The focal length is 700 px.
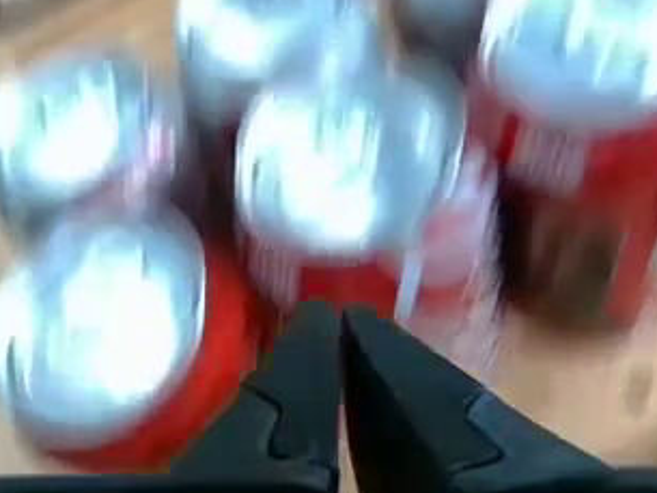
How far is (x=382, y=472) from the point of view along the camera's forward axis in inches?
3.19

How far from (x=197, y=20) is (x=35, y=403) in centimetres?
11.7

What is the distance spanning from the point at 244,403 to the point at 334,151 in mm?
89

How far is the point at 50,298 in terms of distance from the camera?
0.154 meters

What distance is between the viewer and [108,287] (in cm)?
15.5

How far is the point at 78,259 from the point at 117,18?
30.4 centimetres

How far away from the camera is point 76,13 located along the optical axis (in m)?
0.430

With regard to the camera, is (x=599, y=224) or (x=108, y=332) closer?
(x=108, y=332)

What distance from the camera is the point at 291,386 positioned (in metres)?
0.076

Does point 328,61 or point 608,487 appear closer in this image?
point 608,487

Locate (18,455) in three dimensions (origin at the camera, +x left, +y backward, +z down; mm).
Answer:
(210, -465, 141)

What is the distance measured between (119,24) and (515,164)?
323mm

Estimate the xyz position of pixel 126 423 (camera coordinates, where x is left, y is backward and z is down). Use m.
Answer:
(0.042, -0.144, 0.036)

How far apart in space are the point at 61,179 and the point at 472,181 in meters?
0.104

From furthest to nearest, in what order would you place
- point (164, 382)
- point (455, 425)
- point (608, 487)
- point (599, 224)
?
point (599, 224) → point (164, 382) → point (455, 425) → point (608, 487)

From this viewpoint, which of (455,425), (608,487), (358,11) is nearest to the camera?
(608,487)

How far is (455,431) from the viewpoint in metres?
0.067

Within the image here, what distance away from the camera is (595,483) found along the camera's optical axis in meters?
0.037

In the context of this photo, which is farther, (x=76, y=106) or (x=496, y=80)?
(x=76, y=106)

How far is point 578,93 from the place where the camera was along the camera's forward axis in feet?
0.504

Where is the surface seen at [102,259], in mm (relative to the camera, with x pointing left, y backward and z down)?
(52, -159, 3)

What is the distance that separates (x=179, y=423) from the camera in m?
0.146

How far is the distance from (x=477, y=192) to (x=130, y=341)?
8.3cm
